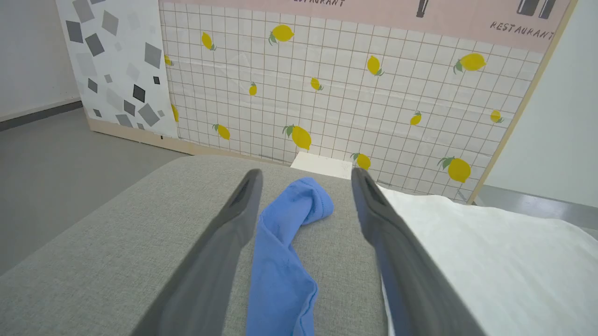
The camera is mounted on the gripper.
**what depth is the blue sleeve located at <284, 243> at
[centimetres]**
24 centimetres

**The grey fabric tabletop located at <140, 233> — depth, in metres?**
0.25 metres

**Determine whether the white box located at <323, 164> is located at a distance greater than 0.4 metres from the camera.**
yes

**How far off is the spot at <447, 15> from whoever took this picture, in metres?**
0.64 metres

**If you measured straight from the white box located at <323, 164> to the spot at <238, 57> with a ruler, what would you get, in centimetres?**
50 centimetres

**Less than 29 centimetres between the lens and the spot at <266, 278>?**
yes

